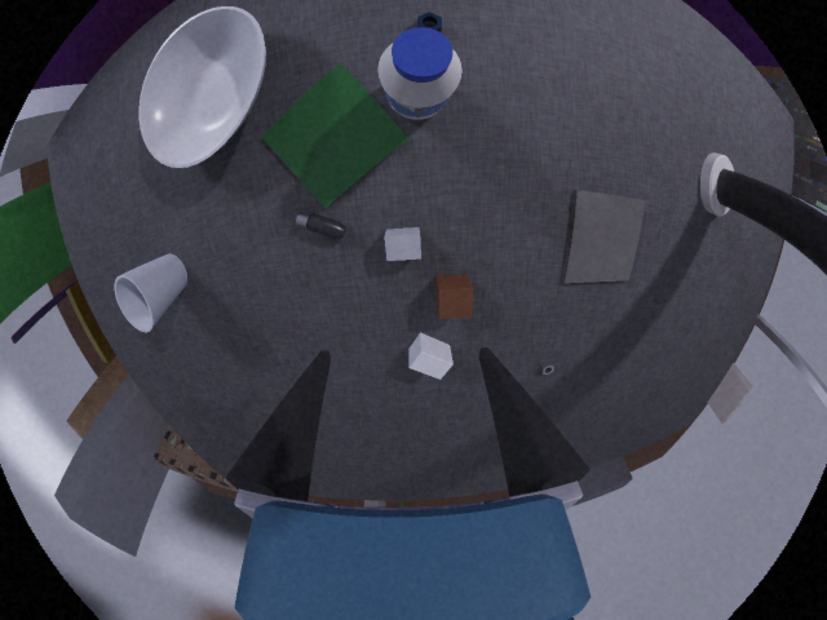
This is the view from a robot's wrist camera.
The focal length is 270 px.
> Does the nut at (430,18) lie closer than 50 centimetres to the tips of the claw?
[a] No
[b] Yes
b
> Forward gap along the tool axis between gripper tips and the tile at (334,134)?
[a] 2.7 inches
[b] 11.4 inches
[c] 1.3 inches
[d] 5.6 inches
d
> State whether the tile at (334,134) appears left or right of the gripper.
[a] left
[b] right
a
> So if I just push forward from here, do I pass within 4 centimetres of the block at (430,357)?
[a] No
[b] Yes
a
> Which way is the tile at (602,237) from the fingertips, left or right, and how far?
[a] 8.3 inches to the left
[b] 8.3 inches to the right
b
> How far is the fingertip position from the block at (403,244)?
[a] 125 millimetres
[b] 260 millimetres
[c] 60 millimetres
a
